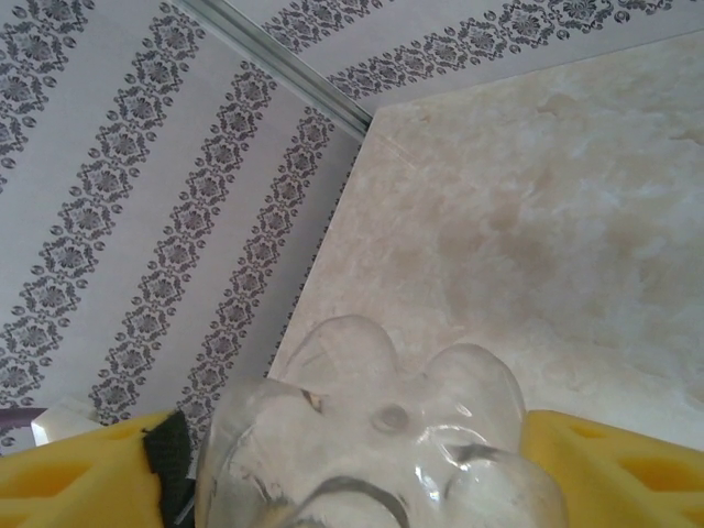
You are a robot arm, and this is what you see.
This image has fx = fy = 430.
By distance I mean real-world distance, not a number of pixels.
As the crow flies, the point at (303,177) to the point at (490,96) is 361mm.
The distance between the lens and the point at (303,177) is 802mm.
Between the point at (655,299) and the point at (430,264), the distance is 252mm.
In this image, the depth of the point at (498,107) is roughly 558mm.
